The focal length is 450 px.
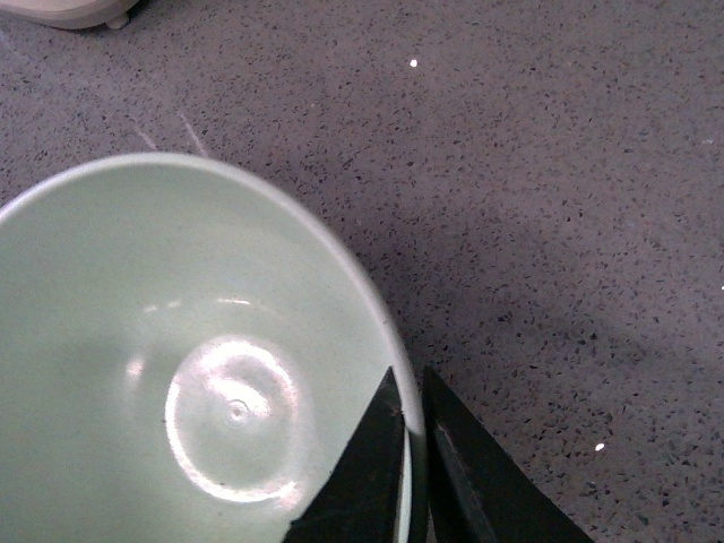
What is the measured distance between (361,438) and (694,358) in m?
0.15

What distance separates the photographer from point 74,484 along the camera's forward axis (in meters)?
0.14

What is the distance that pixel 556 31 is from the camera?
0.729ft

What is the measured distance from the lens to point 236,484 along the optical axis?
0.480 feet

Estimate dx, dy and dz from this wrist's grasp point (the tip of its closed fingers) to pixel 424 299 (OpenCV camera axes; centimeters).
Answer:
(1.7, -1.4, 8.2)

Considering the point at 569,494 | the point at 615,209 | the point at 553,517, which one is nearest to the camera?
the point at 553,517

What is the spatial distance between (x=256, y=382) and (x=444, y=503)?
8.5cm

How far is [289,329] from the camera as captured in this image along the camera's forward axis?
14.5cm

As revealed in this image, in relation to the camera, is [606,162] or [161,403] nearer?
[161,403]

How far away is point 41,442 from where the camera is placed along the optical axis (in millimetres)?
135

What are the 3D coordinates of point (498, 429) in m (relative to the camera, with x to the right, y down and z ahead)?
(0.049, 0.055, 0.161)

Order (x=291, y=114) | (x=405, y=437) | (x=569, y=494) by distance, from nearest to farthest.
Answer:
1. (x=405, y=437)
2. (x=569, y=494)
3. (x=291, y=114)

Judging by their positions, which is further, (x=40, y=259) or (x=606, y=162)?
(x=606, y=162)

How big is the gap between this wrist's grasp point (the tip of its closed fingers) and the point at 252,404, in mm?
69

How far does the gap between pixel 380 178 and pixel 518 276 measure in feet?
0.24

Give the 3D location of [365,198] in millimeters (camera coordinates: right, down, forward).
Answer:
(1, -35, 201)

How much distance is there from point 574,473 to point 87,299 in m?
0.17

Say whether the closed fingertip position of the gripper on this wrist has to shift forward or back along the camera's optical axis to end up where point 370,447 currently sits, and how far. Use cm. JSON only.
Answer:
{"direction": "back", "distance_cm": 2.8}

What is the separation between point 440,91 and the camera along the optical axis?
0.22m

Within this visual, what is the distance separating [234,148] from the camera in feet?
0.72

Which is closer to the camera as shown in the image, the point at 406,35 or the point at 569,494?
the point at 569,494

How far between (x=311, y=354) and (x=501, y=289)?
0.271 feet

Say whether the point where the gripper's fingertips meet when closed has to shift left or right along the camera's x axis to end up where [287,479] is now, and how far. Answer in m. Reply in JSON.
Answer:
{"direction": "left", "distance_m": 0.032}

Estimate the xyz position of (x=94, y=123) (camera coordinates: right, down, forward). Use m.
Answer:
(-0.142, -0.081, 0.236)

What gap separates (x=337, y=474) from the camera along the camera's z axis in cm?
6.7

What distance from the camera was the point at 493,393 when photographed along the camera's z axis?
0.17 meters

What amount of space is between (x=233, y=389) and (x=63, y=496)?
57mm
